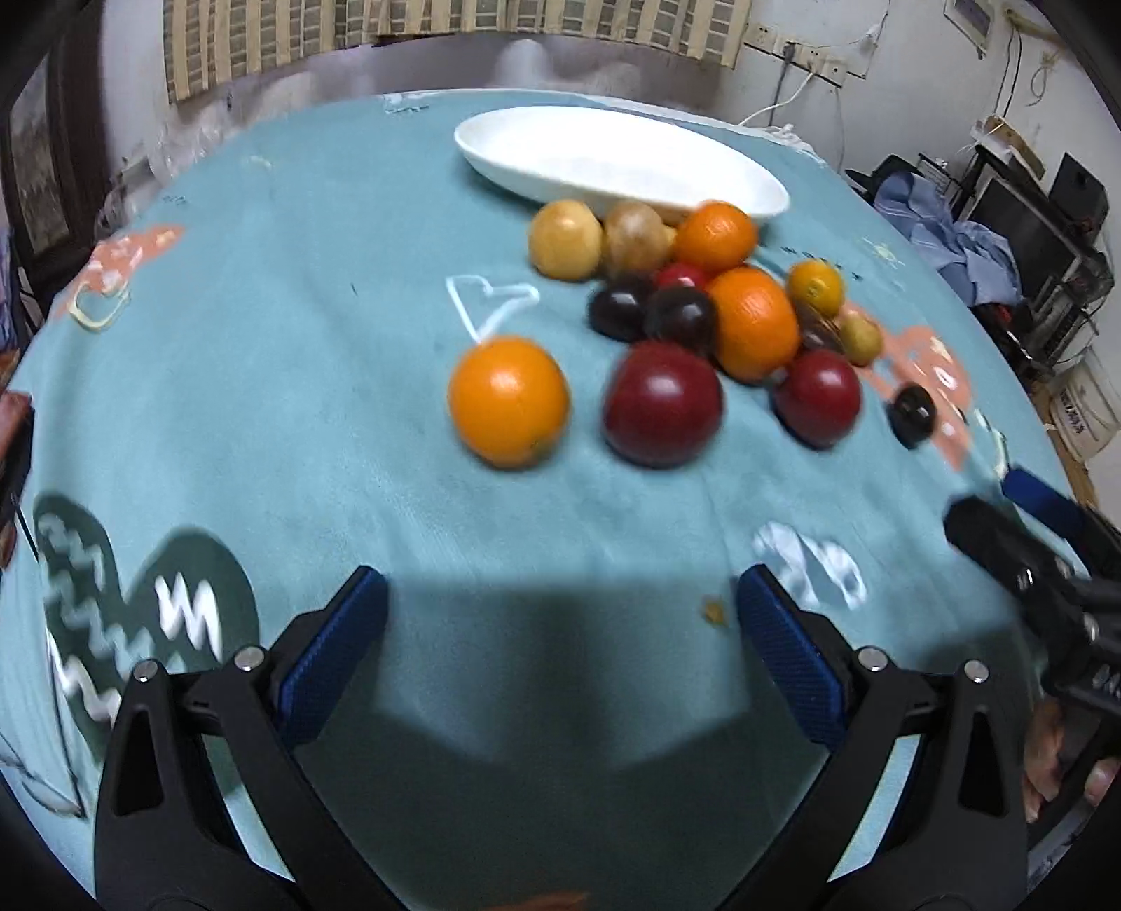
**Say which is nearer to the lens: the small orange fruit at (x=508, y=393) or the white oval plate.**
the small orange fruit

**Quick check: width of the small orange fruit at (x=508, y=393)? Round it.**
4 centimeters

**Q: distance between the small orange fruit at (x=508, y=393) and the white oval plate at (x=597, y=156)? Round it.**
30 centimeters

